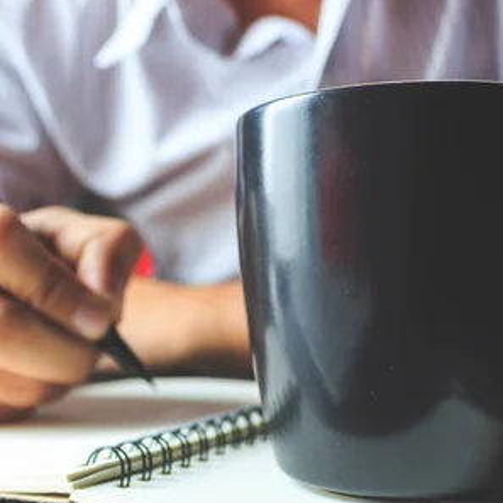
[request] The black coffee mug is how far from the camera? Reply in plain English.
[reply] It's about 27.5 centimetres away.
[request] What is the distance between the camera and the surface at (363,112)? Reply in plain English.
[reply] About 27.5 centimetres.
[request] how far away is the surface at (341,136) from the camera in this shot
Reply in plain English.
[reply] It's 27.7 centimetres away.
[request] How long would a straight line from the black coffee mug at (410,278) to the surface at (293,371) be? Reply in plain English.
[reply] Estimated: 3.8 centimetres.
